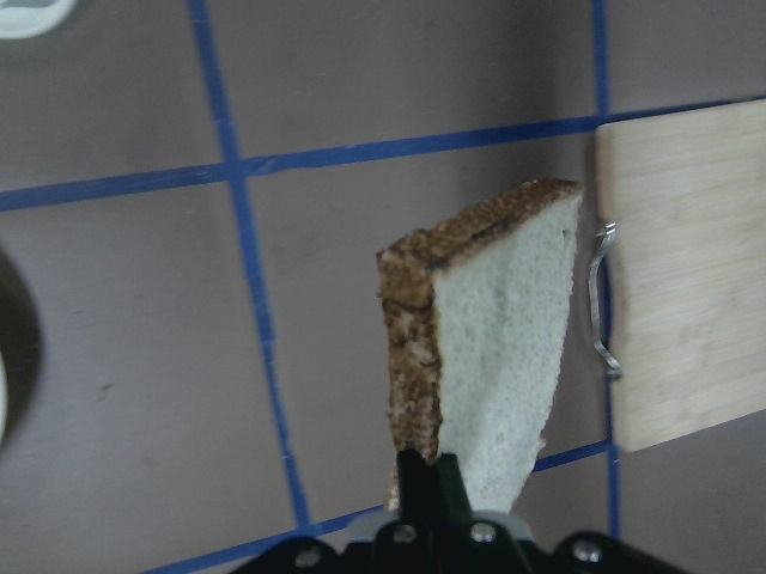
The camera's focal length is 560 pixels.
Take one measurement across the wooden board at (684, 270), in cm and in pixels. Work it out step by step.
Physical span ~ 23.3 cm
Edges: (680, 114), (690, 432)
Span in the image = sqrt((690 - 680)**2 + (432 - 114)**2) = 318 px
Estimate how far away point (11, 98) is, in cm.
27.1
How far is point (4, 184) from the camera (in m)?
0.278
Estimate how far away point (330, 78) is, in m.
0.309
